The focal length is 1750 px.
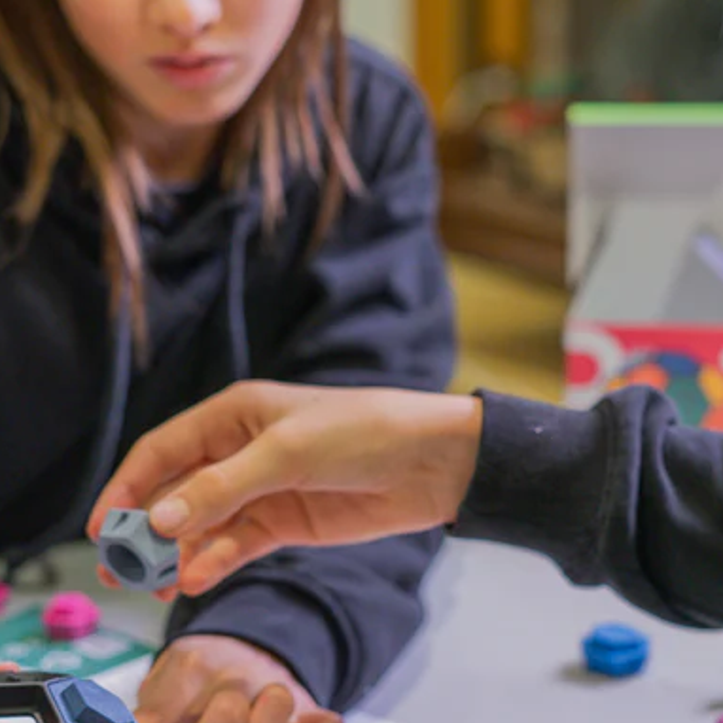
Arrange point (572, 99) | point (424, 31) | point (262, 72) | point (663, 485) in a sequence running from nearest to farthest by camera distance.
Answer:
point (663, 485) < point (262, 72) < point (572, 99) < point (424, 31)

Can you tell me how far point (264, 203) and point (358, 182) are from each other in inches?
2.6

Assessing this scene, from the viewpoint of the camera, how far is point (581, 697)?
0.88 metres

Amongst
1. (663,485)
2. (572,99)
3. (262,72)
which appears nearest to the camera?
(663,485)

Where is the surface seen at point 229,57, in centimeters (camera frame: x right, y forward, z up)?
(-7, 95, 17)

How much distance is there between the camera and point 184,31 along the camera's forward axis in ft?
3.00

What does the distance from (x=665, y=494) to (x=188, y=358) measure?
38 cm

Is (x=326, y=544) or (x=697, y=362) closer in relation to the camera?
(x=326, y=544)

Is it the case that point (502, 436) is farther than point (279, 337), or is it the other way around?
point (279, 337)

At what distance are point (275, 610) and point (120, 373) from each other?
21 cm

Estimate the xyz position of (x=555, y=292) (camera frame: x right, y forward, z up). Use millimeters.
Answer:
(387, 3470, 138)

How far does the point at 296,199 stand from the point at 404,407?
12.7 inches

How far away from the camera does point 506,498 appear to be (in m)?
0.79

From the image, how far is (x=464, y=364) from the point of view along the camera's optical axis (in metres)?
3.18

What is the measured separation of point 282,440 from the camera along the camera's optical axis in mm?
770

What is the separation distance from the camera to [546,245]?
3.23 metres

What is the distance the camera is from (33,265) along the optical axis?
3.26 ft

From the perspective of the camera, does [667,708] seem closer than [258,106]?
Yes

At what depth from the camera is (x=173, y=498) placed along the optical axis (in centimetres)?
74

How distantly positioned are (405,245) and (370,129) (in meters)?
0.08

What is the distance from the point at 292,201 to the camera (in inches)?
42.9

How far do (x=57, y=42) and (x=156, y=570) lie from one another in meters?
0.38

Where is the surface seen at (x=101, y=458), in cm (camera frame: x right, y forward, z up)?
(-15, 103, -6)
